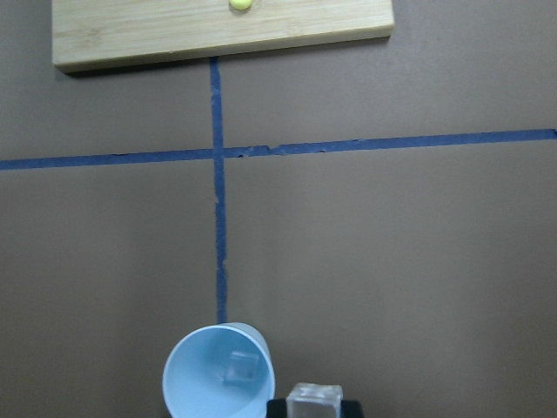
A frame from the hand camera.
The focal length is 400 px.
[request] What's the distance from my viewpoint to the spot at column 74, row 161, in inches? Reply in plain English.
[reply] The depth is 15.4 inches.
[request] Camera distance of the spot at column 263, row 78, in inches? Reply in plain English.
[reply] 15.3 inches or so.
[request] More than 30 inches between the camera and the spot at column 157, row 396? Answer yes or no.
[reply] No
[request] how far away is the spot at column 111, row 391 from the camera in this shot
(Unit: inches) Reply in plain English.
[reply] Close to 14.2 inches.
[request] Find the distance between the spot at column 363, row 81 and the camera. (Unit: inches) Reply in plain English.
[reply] I'd say 15.1 inches.
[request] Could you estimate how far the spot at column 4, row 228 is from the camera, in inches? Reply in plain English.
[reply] Maybe 15.2 inches.
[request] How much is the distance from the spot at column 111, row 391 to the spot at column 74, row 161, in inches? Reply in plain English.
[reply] Around 8.6 inches.
